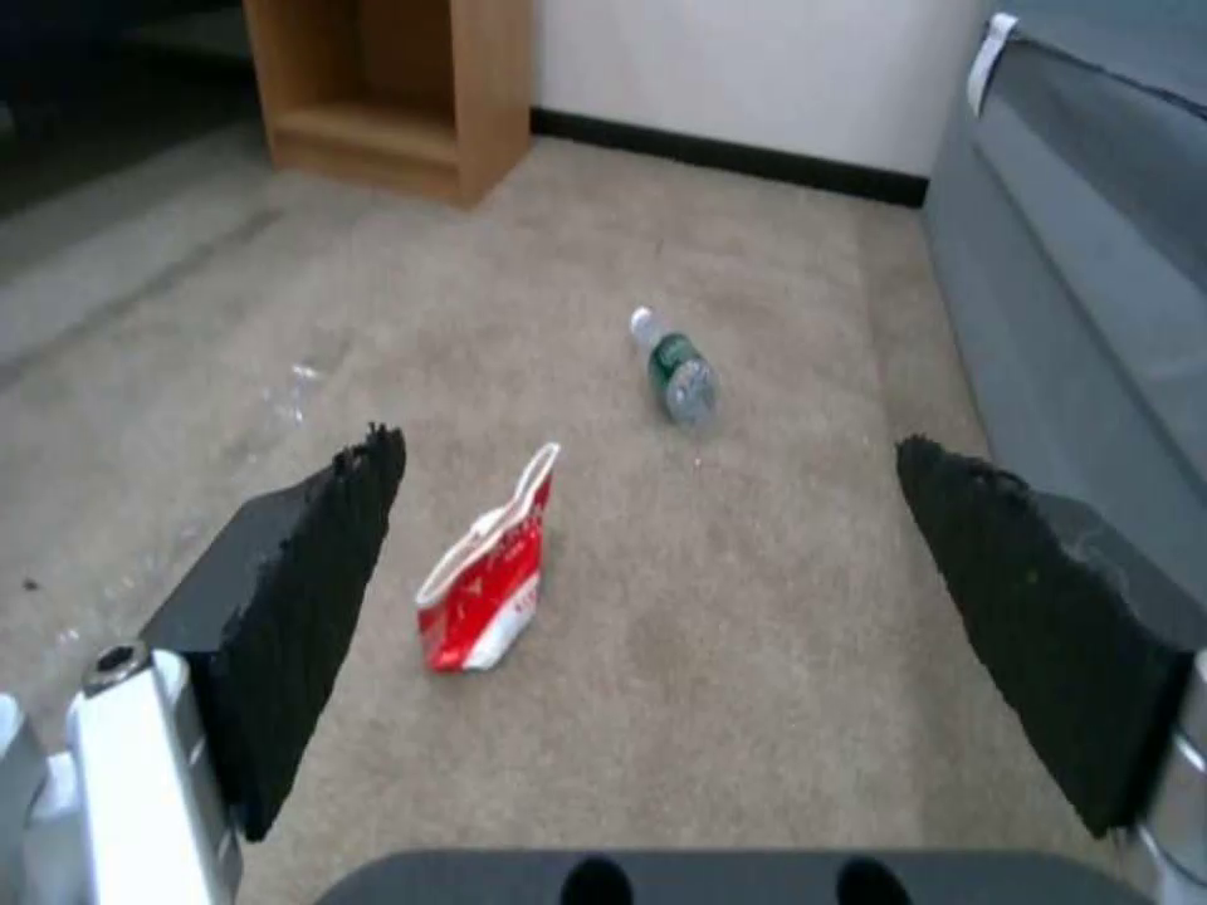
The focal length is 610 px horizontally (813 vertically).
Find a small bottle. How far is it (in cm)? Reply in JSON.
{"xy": [680, 375], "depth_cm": 66.8}
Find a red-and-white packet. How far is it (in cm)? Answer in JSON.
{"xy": [475, 601], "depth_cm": 48.9}
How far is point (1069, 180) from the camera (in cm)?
59.3
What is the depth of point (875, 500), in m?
0.641
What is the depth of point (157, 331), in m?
0.761
